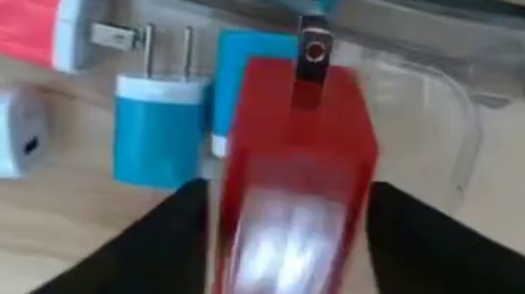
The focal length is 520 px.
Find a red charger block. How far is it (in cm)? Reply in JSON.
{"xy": [301, 158], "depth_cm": 9.3}
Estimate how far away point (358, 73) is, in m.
0.185
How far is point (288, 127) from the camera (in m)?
0.099
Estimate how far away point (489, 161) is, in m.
0.187
